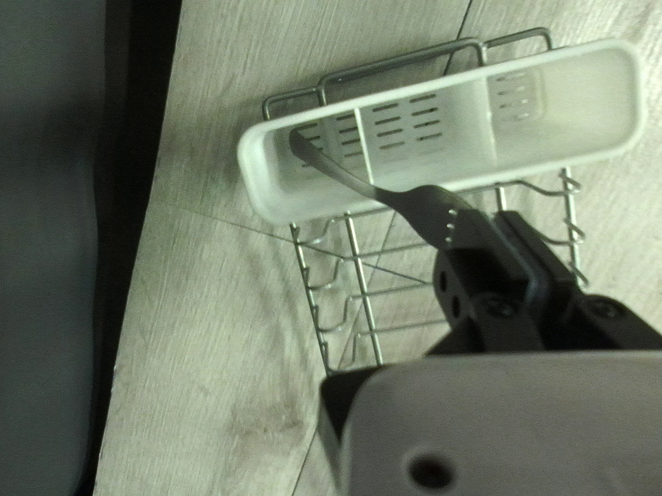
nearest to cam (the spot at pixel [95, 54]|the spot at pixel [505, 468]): The spot at pixel [505, 468]
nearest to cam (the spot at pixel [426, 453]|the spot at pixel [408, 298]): The spot at pixel [426, 453]
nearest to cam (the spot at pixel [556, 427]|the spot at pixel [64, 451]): The spot at pixel [556, 427]
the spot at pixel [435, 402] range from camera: 0.076 m
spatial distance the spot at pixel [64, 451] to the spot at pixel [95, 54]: 0.285 m
